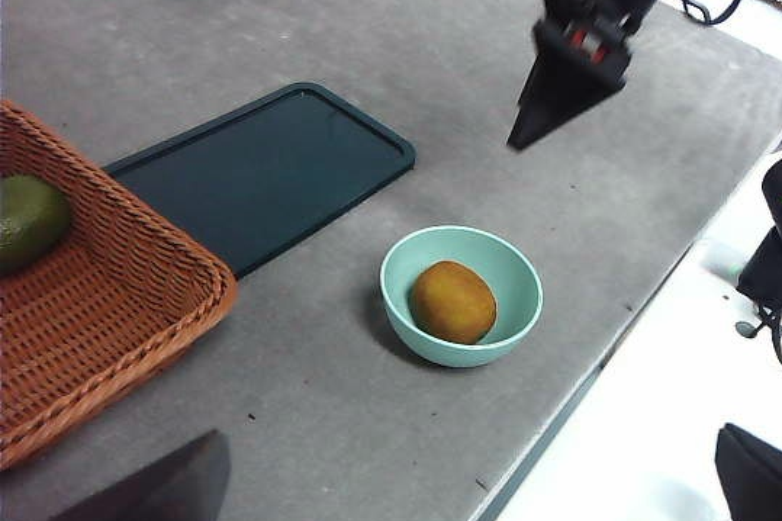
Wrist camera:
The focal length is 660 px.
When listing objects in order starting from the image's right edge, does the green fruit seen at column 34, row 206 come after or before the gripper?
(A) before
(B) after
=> B
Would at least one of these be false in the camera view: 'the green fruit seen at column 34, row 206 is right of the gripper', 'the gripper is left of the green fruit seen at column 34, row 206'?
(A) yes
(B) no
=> A
